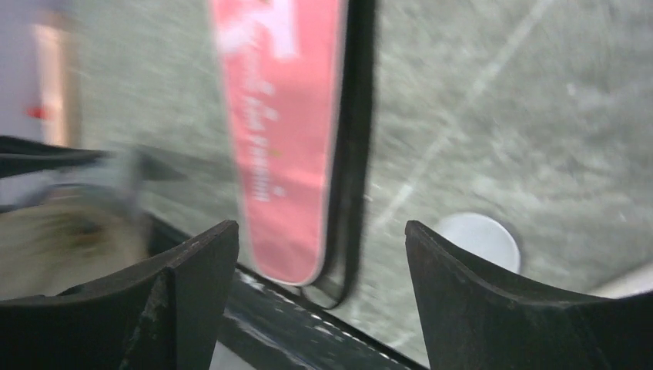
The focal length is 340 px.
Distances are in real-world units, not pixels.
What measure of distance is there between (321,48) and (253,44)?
0.077m

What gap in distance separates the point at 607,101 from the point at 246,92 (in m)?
0.293

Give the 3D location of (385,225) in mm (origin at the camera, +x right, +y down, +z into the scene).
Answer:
(48, 38, 302)

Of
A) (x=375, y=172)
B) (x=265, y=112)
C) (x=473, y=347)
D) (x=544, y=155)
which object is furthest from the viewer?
(x=265, y=112)

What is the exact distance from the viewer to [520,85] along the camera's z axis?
23.3cm

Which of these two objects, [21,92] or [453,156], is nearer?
[453,156]

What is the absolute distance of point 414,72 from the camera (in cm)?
27.0

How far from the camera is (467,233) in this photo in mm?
264

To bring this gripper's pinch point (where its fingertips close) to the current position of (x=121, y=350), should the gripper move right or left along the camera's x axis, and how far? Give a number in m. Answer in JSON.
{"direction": "left", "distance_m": 0.037}

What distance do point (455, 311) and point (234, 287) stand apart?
38.5cm

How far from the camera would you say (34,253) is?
24.7 cm

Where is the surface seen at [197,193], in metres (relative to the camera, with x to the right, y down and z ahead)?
(-0.177, 0.013, 0.438)

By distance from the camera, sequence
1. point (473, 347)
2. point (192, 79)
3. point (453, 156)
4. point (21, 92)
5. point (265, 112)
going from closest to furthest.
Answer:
point (473, 347) < point (453, 156) < point (265, 112) < point (192, 79) < point (21, 92)

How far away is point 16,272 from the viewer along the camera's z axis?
0.239 metres

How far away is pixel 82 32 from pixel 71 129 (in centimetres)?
16.7

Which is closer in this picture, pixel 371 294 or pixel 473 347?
pixel 473 347

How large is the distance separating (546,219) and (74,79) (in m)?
0.721

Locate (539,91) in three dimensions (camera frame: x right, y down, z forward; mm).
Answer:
(142, -63, 227)

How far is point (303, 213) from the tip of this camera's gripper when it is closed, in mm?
181

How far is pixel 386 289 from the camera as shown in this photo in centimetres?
31.1

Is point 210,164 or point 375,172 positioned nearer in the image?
point 375,172

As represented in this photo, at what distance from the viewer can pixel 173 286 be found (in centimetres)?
8.8

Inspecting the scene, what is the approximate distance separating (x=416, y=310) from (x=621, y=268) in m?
0.151

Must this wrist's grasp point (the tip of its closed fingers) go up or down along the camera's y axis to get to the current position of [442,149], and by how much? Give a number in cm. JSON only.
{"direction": "up", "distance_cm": 4.6}

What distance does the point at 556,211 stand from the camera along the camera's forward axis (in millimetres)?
232

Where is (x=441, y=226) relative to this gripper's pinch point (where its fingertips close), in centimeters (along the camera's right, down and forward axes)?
(9.6, 1.6, 12.6)

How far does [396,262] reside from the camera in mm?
301
